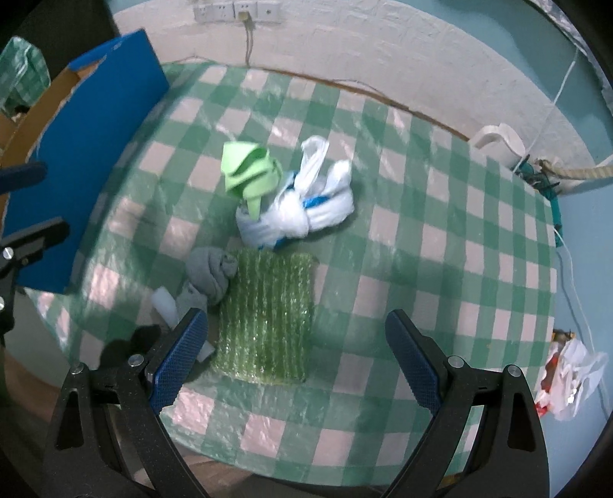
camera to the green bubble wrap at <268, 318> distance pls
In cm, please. 17.4 cm.
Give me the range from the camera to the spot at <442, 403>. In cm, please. 4.9 cm.
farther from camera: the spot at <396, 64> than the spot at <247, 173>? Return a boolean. True
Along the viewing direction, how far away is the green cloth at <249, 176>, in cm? 15.1 cm.
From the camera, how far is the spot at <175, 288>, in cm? 18.2 cm.
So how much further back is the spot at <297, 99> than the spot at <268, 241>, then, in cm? 3.9 cm.
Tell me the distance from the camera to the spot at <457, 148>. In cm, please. 21.9 cm.
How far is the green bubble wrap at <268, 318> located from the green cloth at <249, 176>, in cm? 10.4 cm.
